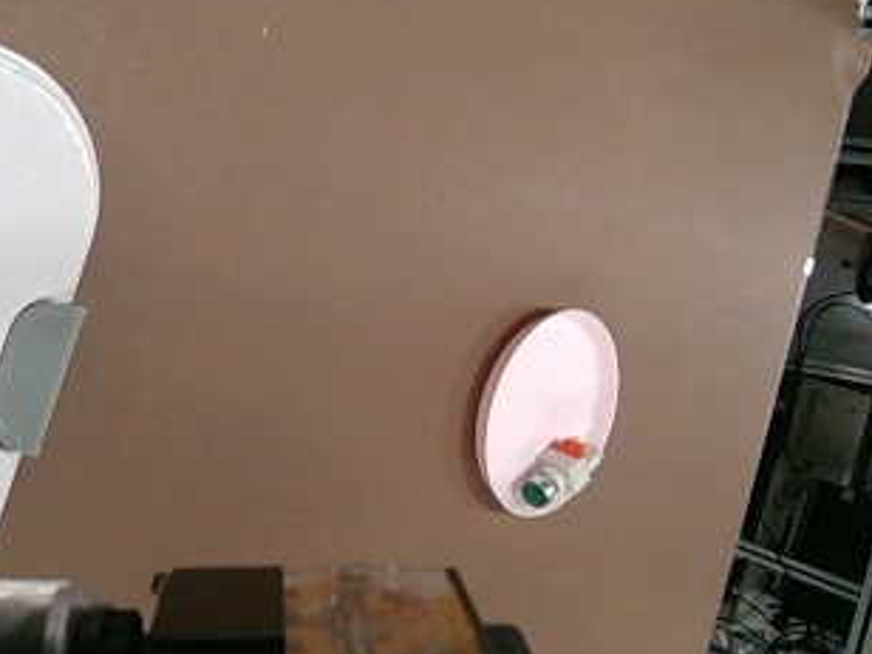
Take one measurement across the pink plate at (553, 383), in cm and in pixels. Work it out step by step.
Actual size ~ 18.3 cm
Edge pixels: (507, 511), (587, 311)
Apparent size = sqrt((587 - 507)**2 + (511 - 311)**2) = 215 px
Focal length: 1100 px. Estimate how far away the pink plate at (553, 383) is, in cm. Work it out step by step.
Distance = focal length * actual size / apparent size = 1100 * 18.3 / 215 = 93.6 cm
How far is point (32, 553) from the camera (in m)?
0.639
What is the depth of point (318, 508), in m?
0.790
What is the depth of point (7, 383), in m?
0.438
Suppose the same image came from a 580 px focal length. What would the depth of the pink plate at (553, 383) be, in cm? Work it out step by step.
Distance = focal length * actual size / apparent size = 580 * 18.3 / 215 = 49.4 cm
